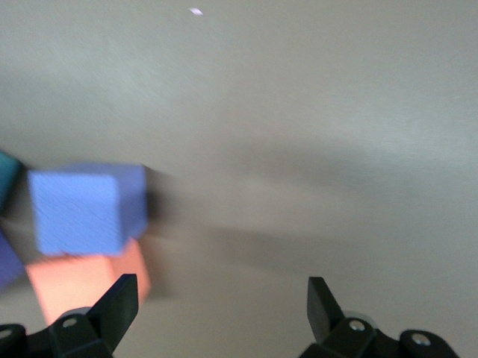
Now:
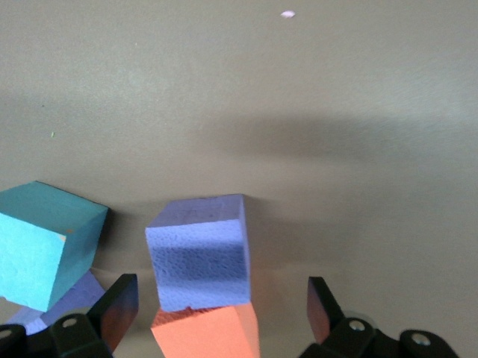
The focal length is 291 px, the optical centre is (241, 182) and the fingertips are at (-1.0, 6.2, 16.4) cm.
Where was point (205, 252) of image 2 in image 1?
[83, 202]
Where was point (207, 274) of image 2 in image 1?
[83, 223]
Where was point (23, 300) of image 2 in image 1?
out of view
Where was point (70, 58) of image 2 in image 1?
out of view
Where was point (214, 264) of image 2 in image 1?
[90, 214]
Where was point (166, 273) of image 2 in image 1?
[47, 218]
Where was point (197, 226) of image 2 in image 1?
[79, 178]
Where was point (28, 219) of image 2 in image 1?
out of view
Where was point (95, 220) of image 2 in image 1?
[3, 170]
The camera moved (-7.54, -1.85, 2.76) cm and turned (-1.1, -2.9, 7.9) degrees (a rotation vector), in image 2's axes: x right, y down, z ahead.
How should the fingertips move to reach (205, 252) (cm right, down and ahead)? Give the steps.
Match in image 1: (83, 202)
Lens distortion: small
Corrected for the turn = (83, 202) rotated by (1.1, 2.9, -7.9) degrees = (106, 216)
Disparity in x = 106 - 205 = -99 px
Pixels from centre = 106 - 241 = -135 px
Depth = (focal length * move right - pixels from centre * move ahead) / disparity = (291 * (-7.54) - (-135) * 2.76) / (-99) = (-2194.14 - (-372.6)) / (-99) = -1821.54 / (-99) = 18.4 cm
Right of the camera = (x - centre x) * depth / focal length = (205 - 241) * 18.4 / 291 = -2.3 cm
Down from the camera = (y - centre y) * depth / focal length = (252 - 182) * 18.4 / 291 = 4.4 cm
From the fingertips = (right, down, depth) - fingertips = (-2.3, 4.4, 18.4) - (-1.0, 6.2, 16.4) = (-1.3, -1.8, 2.0) cm
If I closed now, would that point be between the fingertips? no
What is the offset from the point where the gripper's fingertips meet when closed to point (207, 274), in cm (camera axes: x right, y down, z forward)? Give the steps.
Match in image 1: (83, 223)
Lens distortion: small
Corrected for the turn = (83, 223) rotated by (1.1, 2.9, -7.9) degrees = (108, 236)
Disparity in x = 108 - 207 = -99 px
Pixels from centre = 108 - 241 = -133 px
Depth = (focal length * move right - pixels from centre * move ahead) / disparity = (291 * (-7.54) - (-133) * 2.76) / (-99) = (-2194.14 - (-367.08)) / (-99) = -1827.06 / (-99) = 18.5 cm
Right of the camera = (x - centre x) * depth / focal length = (207 - 241) * 18.5 / 291 = -2.2 cm
Down from the camera = (y - centre y) * depth / focal length = (274 - 182) * 18.5 / 291 = 5.8 cm
From the fingertips = (right, down, depth) - fingertips = (-2.2, 5.8, 18.5) - (-1.0, 6.2, 16.4) = (-1.2, -0.4, 2.1) cm
If I closed now, would that point be between the fingertips? no
